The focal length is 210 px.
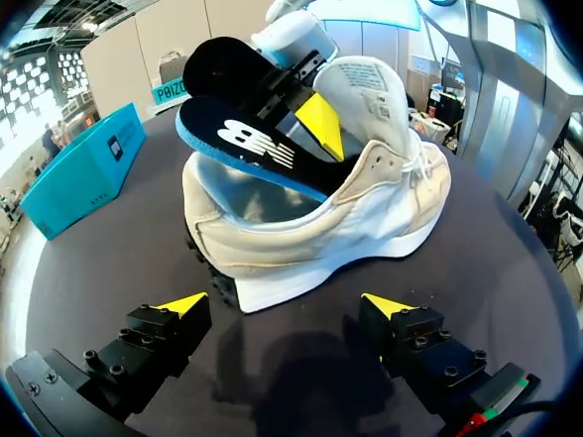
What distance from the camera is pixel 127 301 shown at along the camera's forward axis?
16.8 centimetres

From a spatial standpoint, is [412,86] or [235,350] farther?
[412,86]

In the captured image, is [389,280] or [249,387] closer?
[249,387]

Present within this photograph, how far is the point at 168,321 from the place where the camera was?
6.4 centimetres

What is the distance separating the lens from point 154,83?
3.840 feet

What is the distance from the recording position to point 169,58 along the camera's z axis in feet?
3.631

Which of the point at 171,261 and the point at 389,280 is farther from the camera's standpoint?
the point at 171,261

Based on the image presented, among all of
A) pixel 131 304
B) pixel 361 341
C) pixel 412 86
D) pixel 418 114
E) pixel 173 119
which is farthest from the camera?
pixel 412 86

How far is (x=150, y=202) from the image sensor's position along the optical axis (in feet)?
0.926

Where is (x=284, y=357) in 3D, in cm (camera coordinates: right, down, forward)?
(-0.5, 10.6, 13.6)

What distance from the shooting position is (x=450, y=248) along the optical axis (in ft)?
0.596

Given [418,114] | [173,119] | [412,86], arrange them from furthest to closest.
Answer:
[412,86] → [418,114] → [173,119]

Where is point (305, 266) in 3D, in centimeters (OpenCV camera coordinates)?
(1.0, 3.4, 14.9)

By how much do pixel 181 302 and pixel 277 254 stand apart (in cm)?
6.4

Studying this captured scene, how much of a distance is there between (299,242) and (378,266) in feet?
0.334

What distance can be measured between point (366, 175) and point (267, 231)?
2.60 inches

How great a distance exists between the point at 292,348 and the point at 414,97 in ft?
10.166

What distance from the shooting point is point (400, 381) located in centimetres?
10.9

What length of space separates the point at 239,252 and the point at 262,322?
0.241 feet

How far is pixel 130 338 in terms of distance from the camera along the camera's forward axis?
0.171 feet

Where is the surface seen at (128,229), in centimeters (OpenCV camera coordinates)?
(-24.4, 1.7, 24.5)

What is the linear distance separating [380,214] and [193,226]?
125 mm

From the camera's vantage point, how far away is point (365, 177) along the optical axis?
117 millimetres
